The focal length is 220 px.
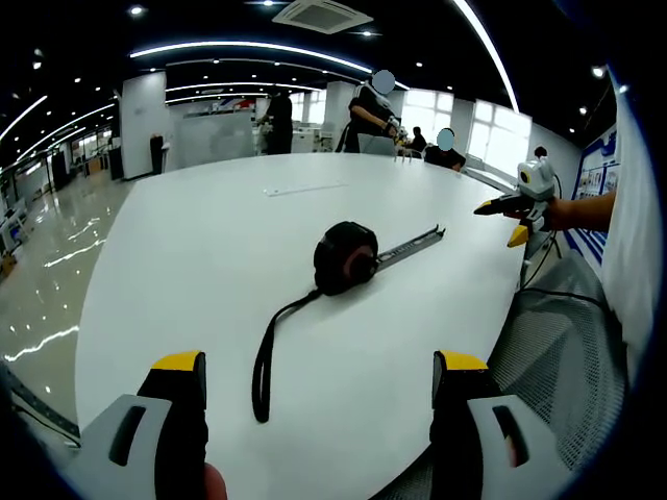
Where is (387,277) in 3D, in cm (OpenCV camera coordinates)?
(8.9, 3.7, 32.5)

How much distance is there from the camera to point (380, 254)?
1.172 feet

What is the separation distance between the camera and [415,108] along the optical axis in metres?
4.854

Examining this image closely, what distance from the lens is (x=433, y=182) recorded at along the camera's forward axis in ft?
3.254

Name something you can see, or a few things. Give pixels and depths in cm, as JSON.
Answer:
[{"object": "case", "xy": [346, 257], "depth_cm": 25.0}]

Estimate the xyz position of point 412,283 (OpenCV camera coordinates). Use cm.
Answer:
(12.8, 4.6, 31.8)

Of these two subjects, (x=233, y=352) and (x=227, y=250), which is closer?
(x=233, y=352)

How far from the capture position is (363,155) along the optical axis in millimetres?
1391

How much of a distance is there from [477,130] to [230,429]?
6.219 metres

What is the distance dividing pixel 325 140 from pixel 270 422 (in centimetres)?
529.1

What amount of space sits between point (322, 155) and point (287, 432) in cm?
127.0

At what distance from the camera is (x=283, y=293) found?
10.89 inches

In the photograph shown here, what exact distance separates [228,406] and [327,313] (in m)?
0.156

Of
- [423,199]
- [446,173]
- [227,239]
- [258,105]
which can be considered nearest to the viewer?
[227,239]

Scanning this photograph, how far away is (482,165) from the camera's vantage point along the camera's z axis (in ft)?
13.031

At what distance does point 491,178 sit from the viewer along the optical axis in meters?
2.205

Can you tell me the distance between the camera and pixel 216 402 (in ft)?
0.480

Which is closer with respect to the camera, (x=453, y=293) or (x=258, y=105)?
(x=453, y=293)
